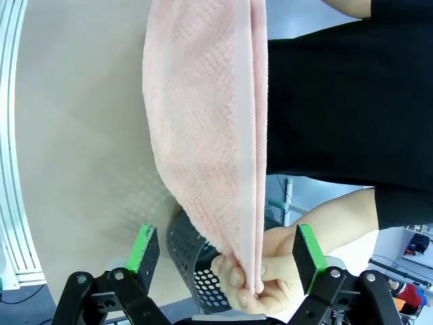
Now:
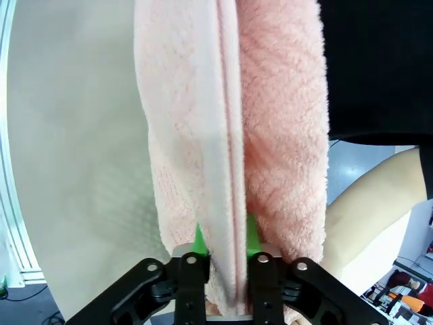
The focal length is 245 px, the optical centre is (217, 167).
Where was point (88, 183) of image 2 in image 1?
[88, 184]
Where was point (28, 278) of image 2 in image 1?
[24, 280]
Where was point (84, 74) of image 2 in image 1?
[86, 86]
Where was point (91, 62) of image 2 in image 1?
[93, 76]
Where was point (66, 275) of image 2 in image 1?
[65, 272]
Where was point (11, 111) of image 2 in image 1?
[18, 117]
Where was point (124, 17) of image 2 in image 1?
[121, 36]
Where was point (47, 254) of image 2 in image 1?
[48, 252]
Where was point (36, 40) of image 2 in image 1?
[43, 53]
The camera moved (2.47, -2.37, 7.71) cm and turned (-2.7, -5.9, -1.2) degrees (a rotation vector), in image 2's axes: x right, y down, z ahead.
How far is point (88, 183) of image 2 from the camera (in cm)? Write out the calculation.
Same point in image 1: (88, 184)
Lens distortion: too large to triangulate
Depth ~ 44.8 cm
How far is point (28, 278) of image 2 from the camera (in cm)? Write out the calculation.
Same point in image 1: (24, 280)
Lens distortion: too large to triangulate
Depth ~ 52.9 cm
